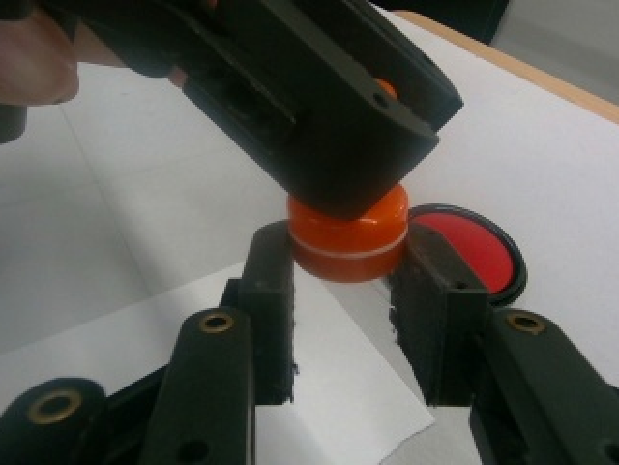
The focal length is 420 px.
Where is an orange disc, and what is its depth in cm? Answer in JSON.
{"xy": [345, 250], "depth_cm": 8.1}
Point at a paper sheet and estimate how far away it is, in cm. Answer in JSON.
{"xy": [356, 411], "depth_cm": 15.6}
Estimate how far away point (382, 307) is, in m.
0.192
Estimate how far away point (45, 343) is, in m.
0.163
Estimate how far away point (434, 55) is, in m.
0.420
